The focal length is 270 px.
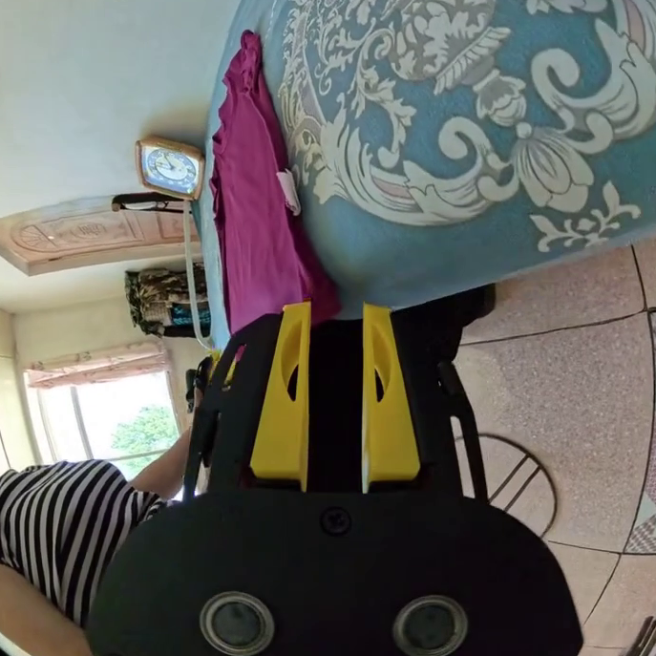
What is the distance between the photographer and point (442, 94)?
0.093 m

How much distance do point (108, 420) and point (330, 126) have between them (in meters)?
4.555

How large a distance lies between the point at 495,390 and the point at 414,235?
742 millimetres

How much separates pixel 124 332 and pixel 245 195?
12.190ft

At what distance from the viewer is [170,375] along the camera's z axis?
3.312 m

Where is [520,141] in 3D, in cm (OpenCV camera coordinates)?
(8.0, -7.7, 7.6)

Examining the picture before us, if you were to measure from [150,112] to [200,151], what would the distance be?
34.0 centimetres

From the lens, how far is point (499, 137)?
8.2 centimetres

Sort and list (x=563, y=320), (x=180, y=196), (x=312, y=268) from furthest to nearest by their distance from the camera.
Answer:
1. (x=180, y=196)
2. (x=563, y=320)
3. (x=312, y=268)

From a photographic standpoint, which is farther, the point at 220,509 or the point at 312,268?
the point at 312,268

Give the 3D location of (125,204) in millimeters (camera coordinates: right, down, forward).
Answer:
(-1422, -831, 1431)

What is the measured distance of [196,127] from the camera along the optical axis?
40.43 inches

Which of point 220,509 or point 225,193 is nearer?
point 220,509

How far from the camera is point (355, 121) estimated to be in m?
0.153

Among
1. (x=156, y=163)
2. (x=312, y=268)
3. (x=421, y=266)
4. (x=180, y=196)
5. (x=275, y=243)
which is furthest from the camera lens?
(x=180, y=196)

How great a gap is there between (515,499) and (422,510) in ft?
3.195

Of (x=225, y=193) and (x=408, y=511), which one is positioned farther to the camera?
(x=225, y=193)

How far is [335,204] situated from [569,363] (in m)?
0.686

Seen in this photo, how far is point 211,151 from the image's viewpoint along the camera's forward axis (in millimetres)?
938

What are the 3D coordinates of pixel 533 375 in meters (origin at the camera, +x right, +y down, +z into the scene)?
(0.546, 0.134, 0.582)

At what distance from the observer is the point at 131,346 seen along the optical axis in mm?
3070

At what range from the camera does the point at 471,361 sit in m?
0.751

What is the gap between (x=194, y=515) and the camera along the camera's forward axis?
0.046m
